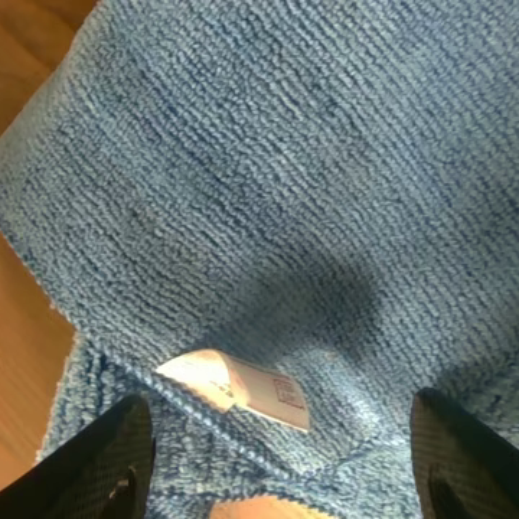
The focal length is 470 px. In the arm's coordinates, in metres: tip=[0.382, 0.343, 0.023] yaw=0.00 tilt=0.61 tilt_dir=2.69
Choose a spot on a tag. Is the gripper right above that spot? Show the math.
Tag: at (227, 381)
Spot straight below the gripper: (299, 406)
Error right in the picture ≈ -0.014 m
Error up in the picture ≈ 0.005 m
Picture right, in the arm's axes = (cos(yaw), sin(yaw)) = (cos(0.00), sin(0.00)) = (1.000, 0.000)
Picture up, in the arm's axes = (-sin(yaw), cos(yaw)) = (0.000, 1.000)
Move = error right × picture right + error up × picture up = -0.014 × (1.000, 0.000) + 0.005 × (0.000, 1.000) = (-0.014, 0.005) m
Target = tip + move = (0.382, 0.343) + (-0.014, 0.005) = (0.368, 0.348) m
Distance to move = √((-0.014)² + 0.005²) = 0.015 m
Lined up (within 0.02 m)? 0.015 < 0.02, so yes
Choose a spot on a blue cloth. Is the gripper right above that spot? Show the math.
Blue cloth: at (389, 195)
Spot straight below the gripper: (299, 406)
Error right in the picture ≈ 0.014 m
Error up in the picture ≈ 0.047 m
Picture right, in the arm's axes = (cos(yaw), sin(yaw)) = (cos(0.00), sin(0.00)) = (1.000, 0.000)
Picture up, in the arm's axes = (-sin(yaw), cos(yaw)) = (0.000, 1.000)
Move = error right × picture right + error up × picture up = 0.014 × (1.000, 0.000) + 0.047 × (0.000, 1.000) = (0.014, 0.047) m
Target = tip + move = (0.382, 0.343) + (0.014, 0.047) = (0.396, 0.390) m
Distance to move = √(0.014² + 0.047²) = 0.049 m
Lined up (within 0.02 m)? 0.049 ≥ 0.02, so no
